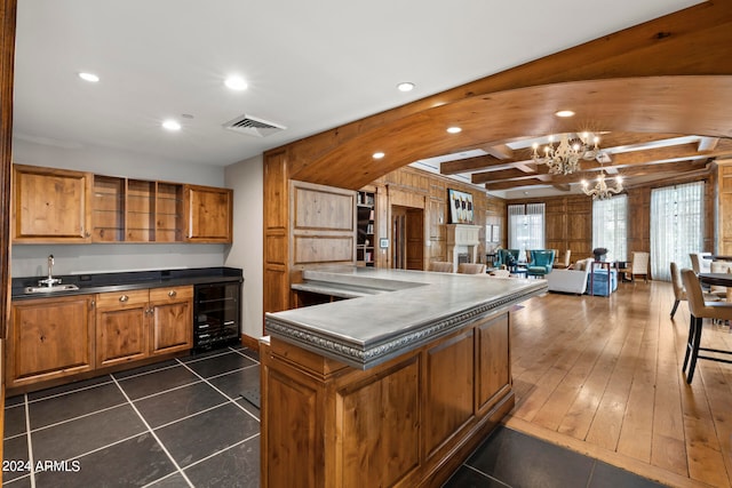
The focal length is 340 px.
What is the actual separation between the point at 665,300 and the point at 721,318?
478 cm

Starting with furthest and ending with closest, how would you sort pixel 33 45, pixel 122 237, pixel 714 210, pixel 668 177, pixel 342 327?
pixel 668 177, pixel 714 210, pixel 122 237, pixel 33 45, pixel 342 327

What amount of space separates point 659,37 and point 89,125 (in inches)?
169

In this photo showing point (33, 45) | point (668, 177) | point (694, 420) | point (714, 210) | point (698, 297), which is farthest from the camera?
point (668, 177)

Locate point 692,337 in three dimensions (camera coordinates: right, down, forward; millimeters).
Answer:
(3173, 911, 3277)

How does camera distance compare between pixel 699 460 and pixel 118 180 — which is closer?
pixel 699 460

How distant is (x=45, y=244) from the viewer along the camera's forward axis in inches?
137

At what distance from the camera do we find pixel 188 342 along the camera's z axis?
3951 millimetres

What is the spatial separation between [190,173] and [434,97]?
3.52 metres

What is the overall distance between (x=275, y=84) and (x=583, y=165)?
6909 mm

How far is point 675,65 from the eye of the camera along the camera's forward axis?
1731 mm

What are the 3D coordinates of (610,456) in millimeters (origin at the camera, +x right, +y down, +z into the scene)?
(1487, 1296, 2055)

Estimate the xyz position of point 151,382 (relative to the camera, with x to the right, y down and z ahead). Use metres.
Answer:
(-2.07, 1.34, 3.26)

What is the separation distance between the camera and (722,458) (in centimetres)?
202

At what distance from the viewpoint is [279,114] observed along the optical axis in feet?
9.70

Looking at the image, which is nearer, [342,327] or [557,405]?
[342,327]

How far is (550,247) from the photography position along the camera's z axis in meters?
11.7

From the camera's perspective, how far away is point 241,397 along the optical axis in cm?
292

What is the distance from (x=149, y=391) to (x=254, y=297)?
150 centimetres

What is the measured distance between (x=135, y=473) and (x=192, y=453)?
11.9 inches

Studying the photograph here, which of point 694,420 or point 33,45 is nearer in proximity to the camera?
point 33,45

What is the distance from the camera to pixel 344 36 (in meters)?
1.85

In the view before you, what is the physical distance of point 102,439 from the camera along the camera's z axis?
7.57 ft
